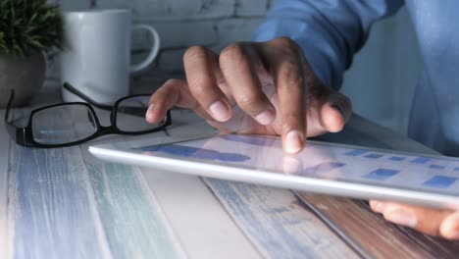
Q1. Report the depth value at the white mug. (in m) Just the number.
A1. 0.957

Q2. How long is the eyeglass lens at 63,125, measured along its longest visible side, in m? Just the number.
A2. 0.056

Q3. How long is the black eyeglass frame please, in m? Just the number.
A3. 0.133

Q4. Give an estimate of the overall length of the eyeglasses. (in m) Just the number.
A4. 0.146

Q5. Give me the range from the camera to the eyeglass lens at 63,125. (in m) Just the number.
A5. 0.856

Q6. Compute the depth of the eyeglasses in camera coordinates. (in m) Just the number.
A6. 0.867

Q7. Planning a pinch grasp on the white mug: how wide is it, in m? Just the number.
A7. 0.083

